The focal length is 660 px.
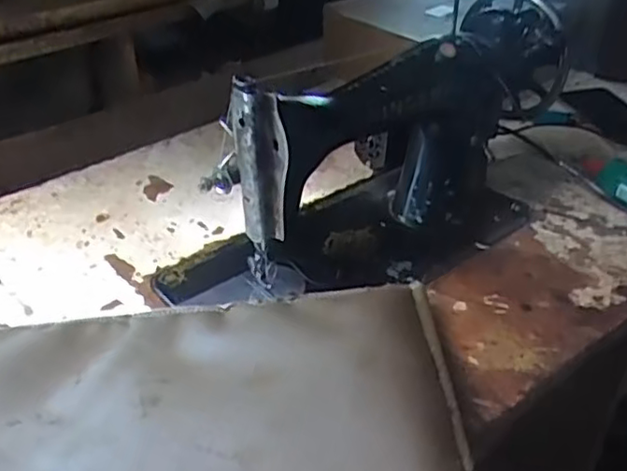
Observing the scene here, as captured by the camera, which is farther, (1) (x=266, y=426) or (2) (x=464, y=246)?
(2) (x=464, y=246)

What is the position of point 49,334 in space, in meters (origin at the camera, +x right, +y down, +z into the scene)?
(-0.212, 0.079, 0.527)

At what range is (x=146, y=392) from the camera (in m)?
0.456

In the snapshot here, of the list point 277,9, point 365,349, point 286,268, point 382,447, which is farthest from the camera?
point 277,9

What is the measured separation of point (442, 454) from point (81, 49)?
27.62 inches

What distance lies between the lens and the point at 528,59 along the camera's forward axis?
25.12 inches

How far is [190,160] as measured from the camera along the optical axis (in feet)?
2.652

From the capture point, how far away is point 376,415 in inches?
16.40

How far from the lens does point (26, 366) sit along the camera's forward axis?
0.493 m

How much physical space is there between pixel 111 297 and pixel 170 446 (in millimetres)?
227

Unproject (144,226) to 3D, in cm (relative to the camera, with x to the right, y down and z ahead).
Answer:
(-17.9, -0.9, 69.5)

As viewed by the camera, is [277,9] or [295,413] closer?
[295,413]

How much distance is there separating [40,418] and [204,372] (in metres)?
0.115

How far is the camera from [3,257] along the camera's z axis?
66.0 centimetres

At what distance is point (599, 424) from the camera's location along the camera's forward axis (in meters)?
0.712

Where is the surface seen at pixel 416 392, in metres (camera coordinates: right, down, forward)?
(0.070, 0.107, 0.444)

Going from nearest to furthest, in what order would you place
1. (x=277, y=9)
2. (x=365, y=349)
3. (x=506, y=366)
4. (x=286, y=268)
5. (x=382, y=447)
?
(x=382, y=447)
(x=365, y=349)
(x=506, y=366)
(x=286, y=268)
(x=277, y=9)

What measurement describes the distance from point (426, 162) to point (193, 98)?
358mm

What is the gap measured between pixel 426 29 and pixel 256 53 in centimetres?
27.1

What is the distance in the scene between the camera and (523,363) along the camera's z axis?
524 millimetres

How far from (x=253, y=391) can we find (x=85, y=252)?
11.88 inches

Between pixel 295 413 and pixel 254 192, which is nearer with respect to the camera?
pixel 295 413

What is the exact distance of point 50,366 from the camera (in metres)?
0.498
